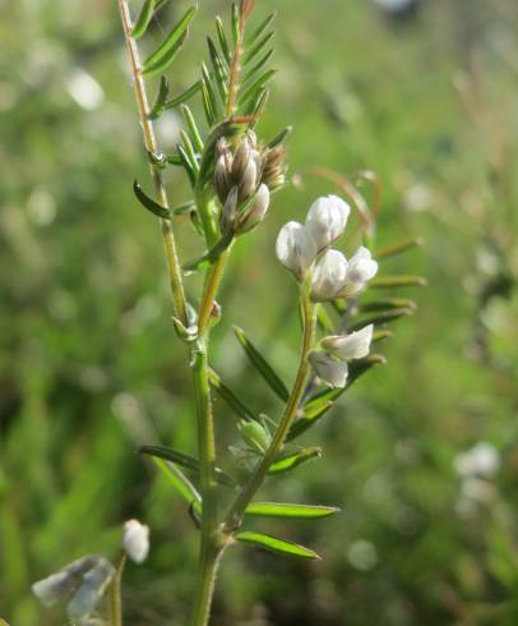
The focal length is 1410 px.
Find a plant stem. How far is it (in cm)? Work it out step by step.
Position in the image: (283, 422)
Edge pixels: (230, 532), (306, 289)
Size in pixels = sqrt((306 - 230)**2 + (532 - 289)**2) = 255 px
True size ~ 1.7 cm
Distance = focal length * true size / size in pixels = 1410 * 1.7 / 255 = 9.4 cm
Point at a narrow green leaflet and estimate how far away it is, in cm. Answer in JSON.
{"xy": [185, 461], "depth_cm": 10.0}
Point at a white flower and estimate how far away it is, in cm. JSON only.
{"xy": [89, 590], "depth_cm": 9.8}
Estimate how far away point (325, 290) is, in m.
0.095
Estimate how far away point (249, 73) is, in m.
0.101
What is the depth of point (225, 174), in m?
0.091
